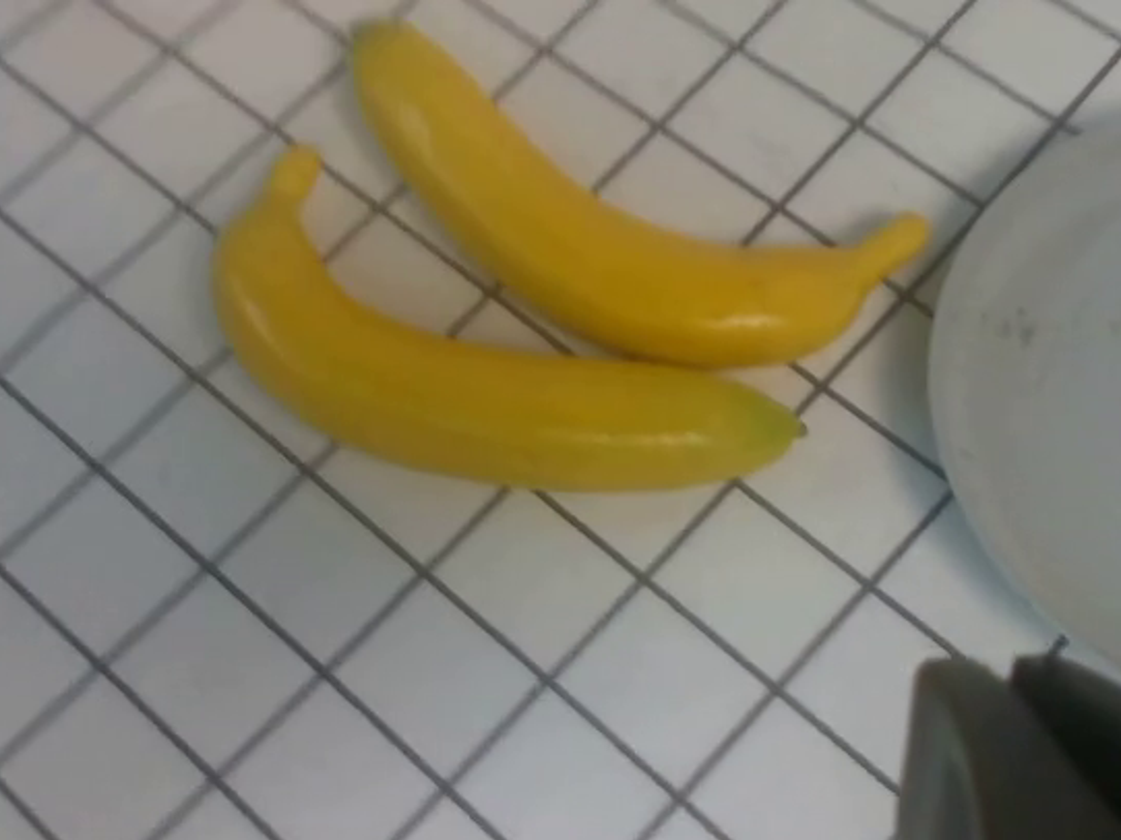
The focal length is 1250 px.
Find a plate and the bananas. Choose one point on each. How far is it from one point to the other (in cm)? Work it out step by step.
Plate: pixel (1095, 414), depth ~ 35.9 cm
Bananas: pixel (476, 381), depth ~ 33.6 cm
Gap across the image ~ 17.5 cm
Depth gap = 35.9 - 33.6 = 2.3 cm
Straight-line distance = sqrt(gap across the image**2 + depth gap**2) = sqrt(17.5**2 + 2.3**2) = 17.7 cm
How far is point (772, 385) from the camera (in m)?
0.369
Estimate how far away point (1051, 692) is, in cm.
10.5
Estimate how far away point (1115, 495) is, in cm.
35.2
